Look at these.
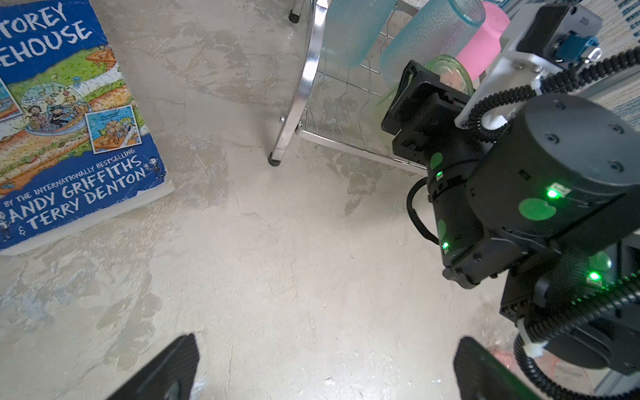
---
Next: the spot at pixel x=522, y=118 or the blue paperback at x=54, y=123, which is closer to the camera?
The spot at pixel x=522, y=118.
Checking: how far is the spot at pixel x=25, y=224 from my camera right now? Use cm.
21.5 centimeters.
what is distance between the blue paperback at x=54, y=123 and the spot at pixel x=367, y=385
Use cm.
39.2 centimeters.
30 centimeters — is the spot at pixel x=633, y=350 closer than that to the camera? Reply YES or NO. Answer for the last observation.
YES.
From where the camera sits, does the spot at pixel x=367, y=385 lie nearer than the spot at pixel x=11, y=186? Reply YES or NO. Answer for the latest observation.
NO.
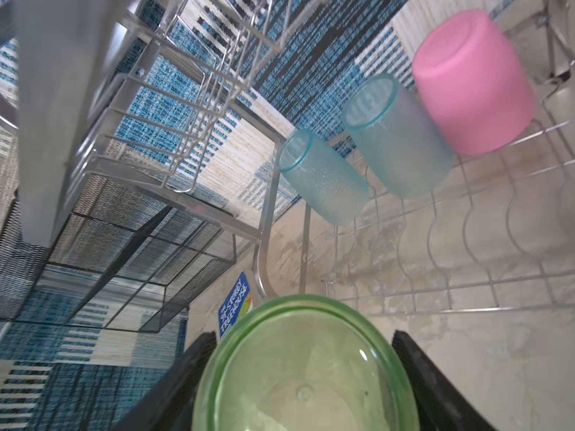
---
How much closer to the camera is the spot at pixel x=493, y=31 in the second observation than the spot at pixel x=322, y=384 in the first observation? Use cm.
11.4 centimeters.
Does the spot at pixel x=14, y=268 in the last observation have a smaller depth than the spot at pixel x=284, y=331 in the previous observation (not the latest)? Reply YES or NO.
NO.
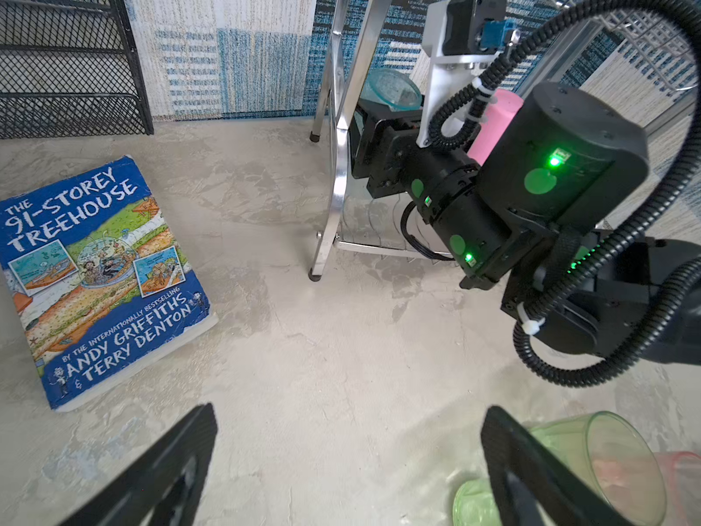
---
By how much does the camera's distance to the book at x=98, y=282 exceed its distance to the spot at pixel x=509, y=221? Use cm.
7.4 centimeters.
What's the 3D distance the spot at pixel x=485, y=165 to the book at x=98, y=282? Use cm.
33.5 centimeters.
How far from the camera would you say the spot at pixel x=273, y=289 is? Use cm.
33.9 centimeters.
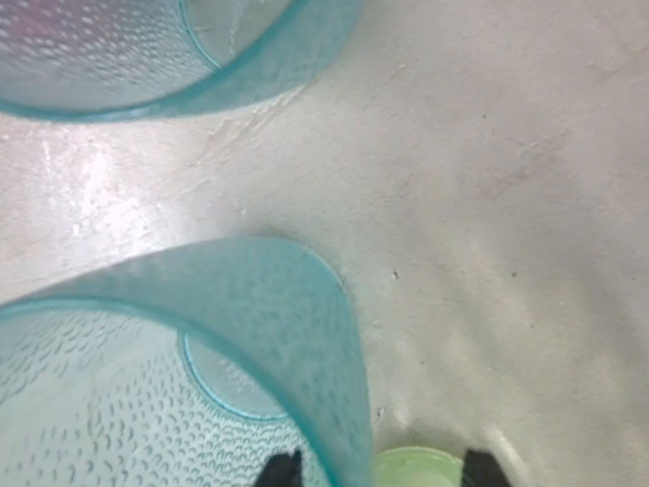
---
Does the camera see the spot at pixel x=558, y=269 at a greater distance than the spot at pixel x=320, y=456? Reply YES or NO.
YES.
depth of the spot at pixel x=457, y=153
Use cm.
18.7 centimeters.
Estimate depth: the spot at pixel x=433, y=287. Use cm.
19.5 centimeters.
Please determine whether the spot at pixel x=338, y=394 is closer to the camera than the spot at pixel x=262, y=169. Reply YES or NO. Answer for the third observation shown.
YES.
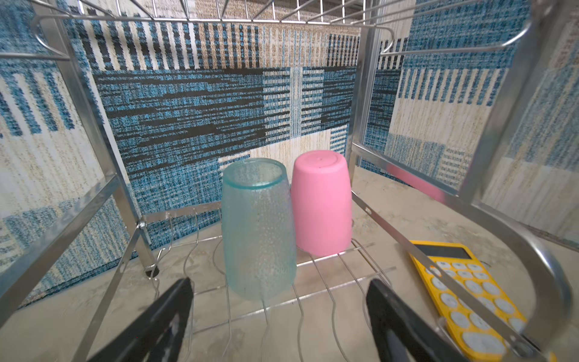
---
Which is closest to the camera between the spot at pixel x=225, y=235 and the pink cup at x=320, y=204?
The spot at pixel x=225, y=235.
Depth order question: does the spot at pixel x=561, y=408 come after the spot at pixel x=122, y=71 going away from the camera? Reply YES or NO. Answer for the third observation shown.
YES.
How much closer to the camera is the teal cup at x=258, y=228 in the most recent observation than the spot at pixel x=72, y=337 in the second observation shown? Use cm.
42.6 centimeters.
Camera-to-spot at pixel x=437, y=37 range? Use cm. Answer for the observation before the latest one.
18.2 centimeters.
